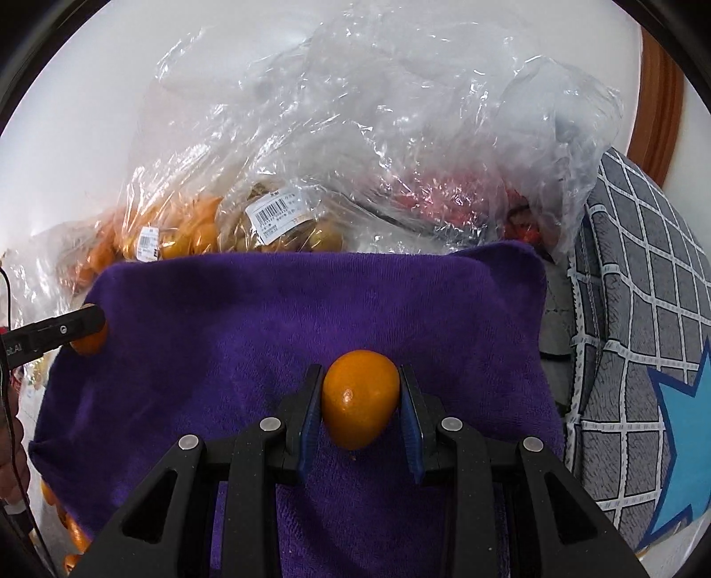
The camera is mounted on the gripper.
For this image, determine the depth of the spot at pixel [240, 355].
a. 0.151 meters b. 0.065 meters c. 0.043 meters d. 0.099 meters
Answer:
a.
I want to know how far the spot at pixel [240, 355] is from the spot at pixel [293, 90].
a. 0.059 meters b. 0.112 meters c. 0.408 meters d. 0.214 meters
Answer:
d.
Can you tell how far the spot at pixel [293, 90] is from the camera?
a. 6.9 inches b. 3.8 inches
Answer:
a.
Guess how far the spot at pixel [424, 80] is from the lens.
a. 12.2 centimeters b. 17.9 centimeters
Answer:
a.
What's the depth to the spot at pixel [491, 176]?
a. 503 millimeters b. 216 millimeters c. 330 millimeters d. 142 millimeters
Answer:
d.
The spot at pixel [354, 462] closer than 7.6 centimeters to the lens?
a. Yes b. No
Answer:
b.
